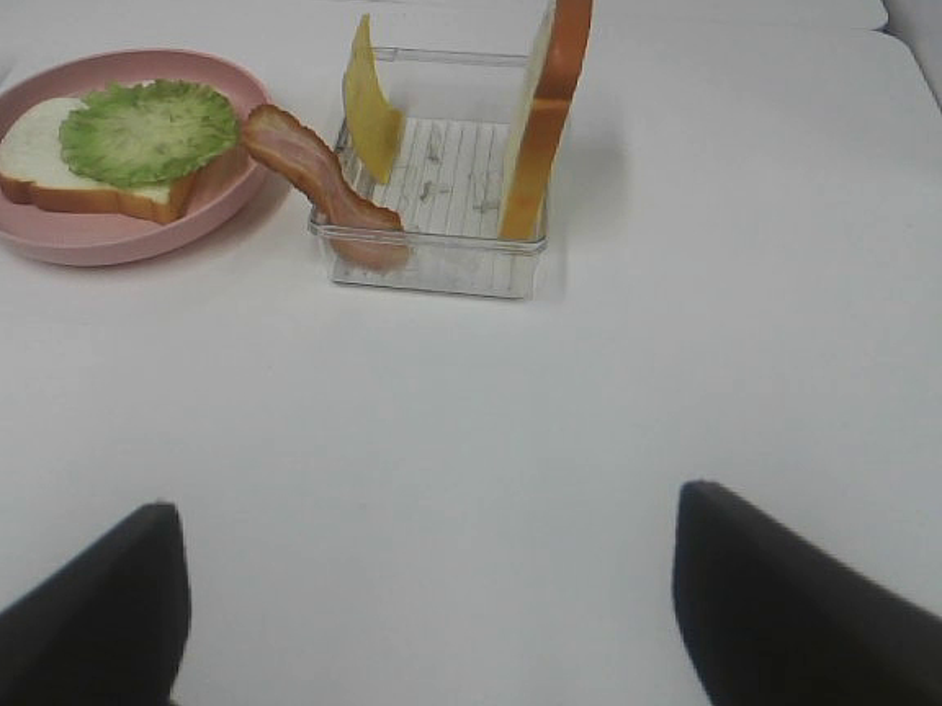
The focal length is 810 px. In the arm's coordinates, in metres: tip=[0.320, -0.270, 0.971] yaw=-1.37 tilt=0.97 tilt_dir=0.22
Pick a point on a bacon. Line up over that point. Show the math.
Bacon: pixel (278, 141)
Spot straight below the gripper: below the image
Gap right in the image ≈ -0.074 m
Gap up in the image ≈ 0.300 m
Image right, in the arm's axes = (cos(yaw), sin(yaw)) = (cos(-1.37), sin(-1.37)) = (0.199, -0.980)
Image up, in the arm's axes = (-sin(yaw), cos(yaw)) = (0.980, 0.199)
Move = gap right · image right + gap up · image up = -0.074 · (0.199, -0.980) + 0.300 · (0.980, 0.199) = (0.279, 0.132) m
Goal = tip + move = (0.320, -0.270) + (0.279, 0.132) = (0.599, -0.138) m
Distance to move = √(0.279² + 0.132²) = 0.309 m
Lined up already (within 0.02 m)? 0.309 ≥ 0.02, so no
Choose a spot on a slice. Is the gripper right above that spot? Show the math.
Slice: pixel (558, 51)
Spot straight below the gripper: below the image
Gap right in the image ≈ 0.074 m
Gap up in the image ≈ 0.321 m
Image right, in the arm's axes = (cos(yaw), sin(yaw)) = (cos(-1.37), sin(-1.37)) = (0.199, -0.980)
Image up, in the arm's axes = (-sin(yaw), cos(yaw)) = (0.980, 0.199)
Move = gap right · image right + gap up · image up = 0.074 · (0.199, -0.980) + 0.321 · (0.980, 0.199) = (0.329, -0.009) m
Goal = tip + move = (0.320, -0.270) + (0.329, -0.009) = (0.649, -0.279) m
Distance to move = √(0.329² + (-0.009)²) = 0.329 m
Lined up (within 0.02 m)? 0.329 ≥ 0.02, so no
